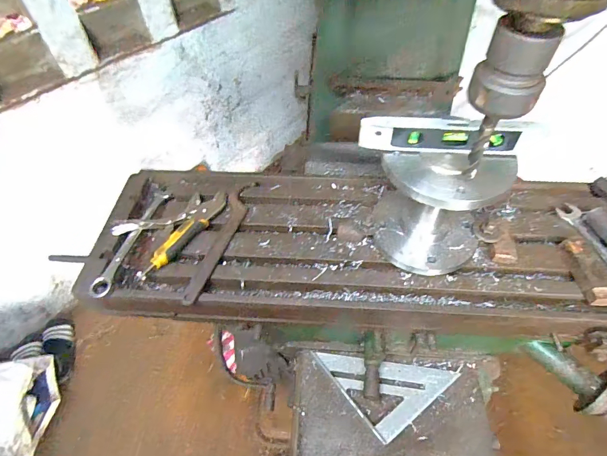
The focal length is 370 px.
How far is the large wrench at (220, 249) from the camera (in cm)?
61.1
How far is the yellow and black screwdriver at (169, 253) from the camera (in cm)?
57.9
